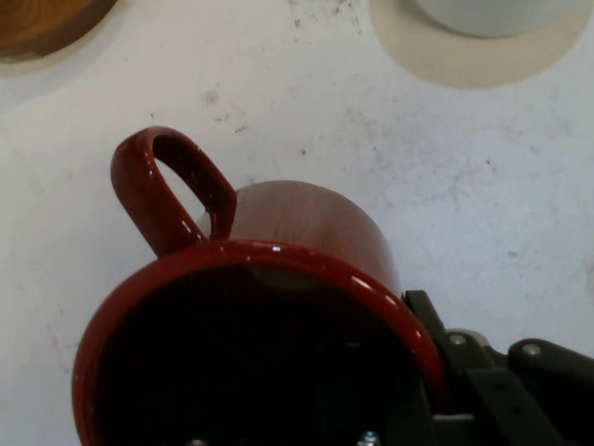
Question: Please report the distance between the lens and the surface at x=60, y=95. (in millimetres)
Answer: ~328 millimetres.

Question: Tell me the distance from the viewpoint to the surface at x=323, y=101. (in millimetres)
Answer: ~298 millimetres.

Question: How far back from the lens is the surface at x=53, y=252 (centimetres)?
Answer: ~31 centimetres.

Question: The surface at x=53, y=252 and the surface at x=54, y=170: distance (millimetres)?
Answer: ~45 millimetres.

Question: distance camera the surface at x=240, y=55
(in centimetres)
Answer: ~31 centimetres.

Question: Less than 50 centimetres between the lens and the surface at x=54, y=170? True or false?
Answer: True.

